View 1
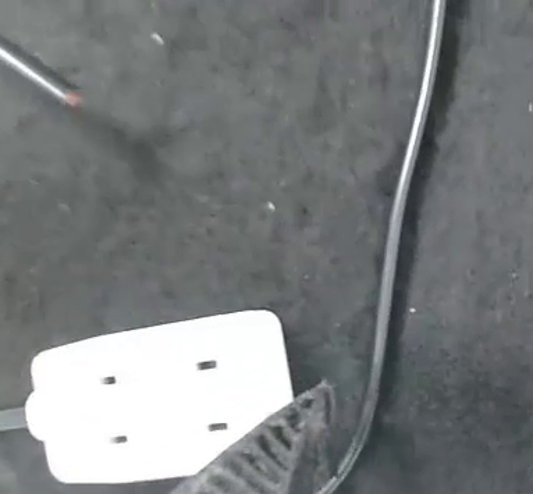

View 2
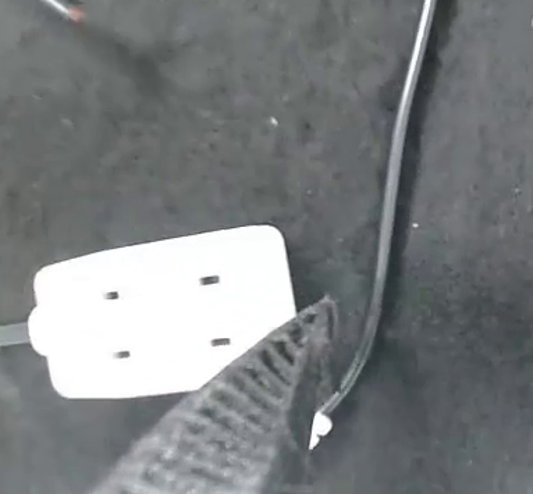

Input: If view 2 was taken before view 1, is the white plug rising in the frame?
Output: No.
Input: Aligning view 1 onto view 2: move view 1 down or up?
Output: Up.
